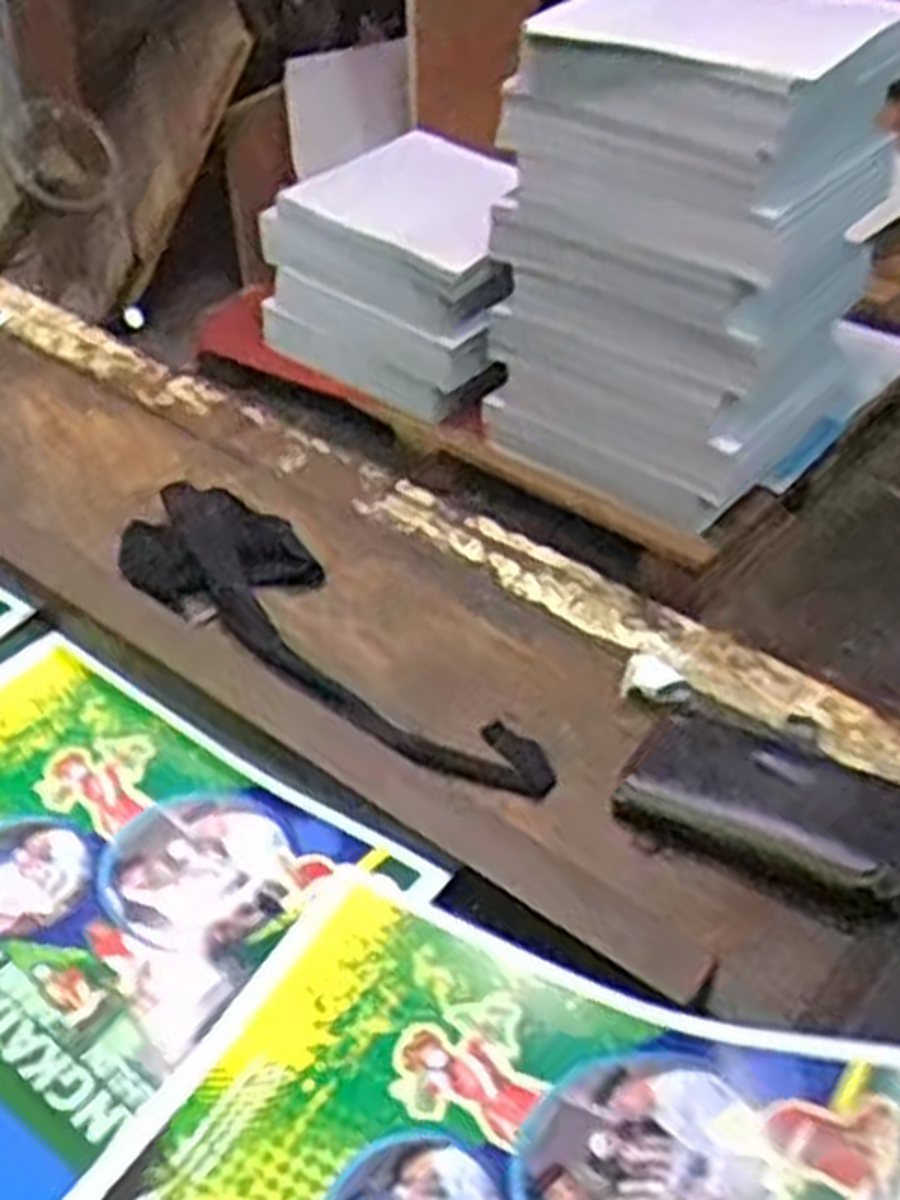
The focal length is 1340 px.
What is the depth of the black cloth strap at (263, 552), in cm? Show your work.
Edges: (135, 518), (556, 784)
Physical size ≈ 31.5 cm
Size in the image = √((556 - 135)² + (784 - 518)²) = 498 px
Depth = focal length × physical size / size in the image = 1340 × 31.5 / 498 = 84.8 cm
